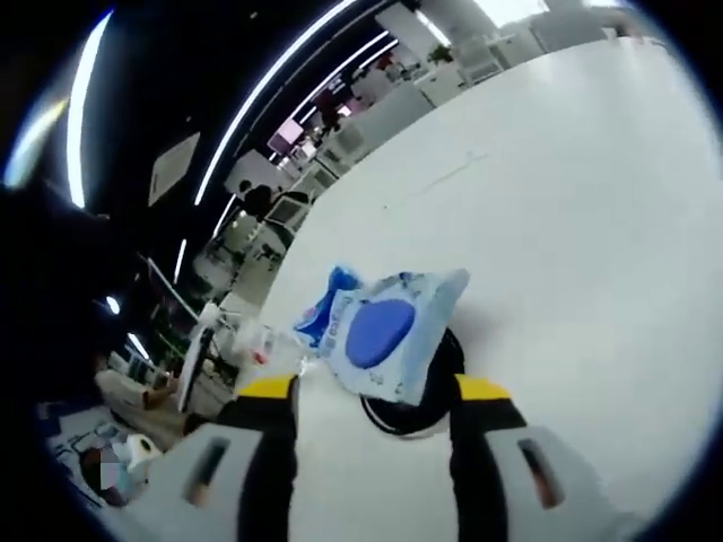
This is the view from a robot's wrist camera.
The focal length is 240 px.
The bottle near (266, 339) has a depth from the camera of 11.8 inches.
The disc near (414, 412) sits 6.9 inches from the camera.
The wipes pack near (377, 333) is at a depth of 8.7 inches.
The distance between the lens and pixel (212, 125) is 104.0 inches.
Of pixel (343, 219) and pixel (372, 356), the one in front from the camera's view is pixel (372, 356).
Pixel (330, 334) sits 12.4 inches from the camera.
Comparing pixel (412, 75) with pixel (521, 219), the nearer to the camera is pixel (521, 219).
